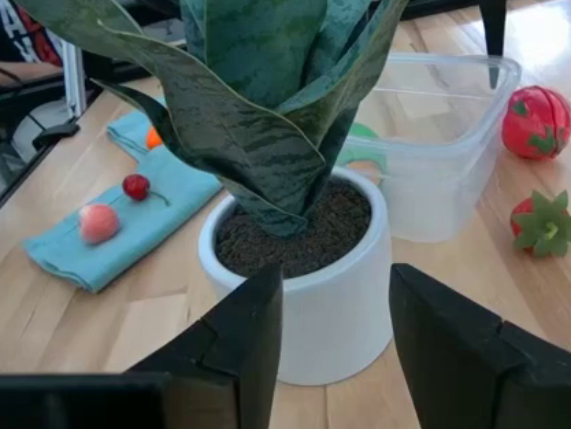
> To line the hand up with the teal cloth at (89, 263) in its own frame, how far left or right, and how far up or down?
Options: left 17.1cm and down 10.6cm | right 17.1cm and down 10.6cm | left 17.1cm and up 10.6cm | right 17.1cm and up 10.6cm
left 17.1cm and down 10.6cm
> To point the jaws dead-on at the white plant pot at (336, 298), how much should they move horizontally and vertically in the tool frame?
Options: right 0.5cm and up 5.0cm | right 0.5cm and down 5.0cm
right 0.5cm and down 5.0cm
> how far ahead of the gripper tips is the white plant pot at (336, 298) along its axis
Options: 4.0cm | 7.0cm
7.0cm
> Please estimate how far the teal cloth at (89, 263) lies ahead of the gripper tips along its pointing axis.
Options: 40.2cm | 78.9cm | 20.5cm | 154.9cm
20.5cm
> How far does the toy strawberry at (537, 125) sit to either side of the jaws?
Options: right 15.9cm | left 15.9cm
right 15.9cm
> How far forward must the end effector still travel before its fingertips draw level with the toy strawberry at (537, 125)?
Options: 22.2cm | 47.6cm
22.2cm
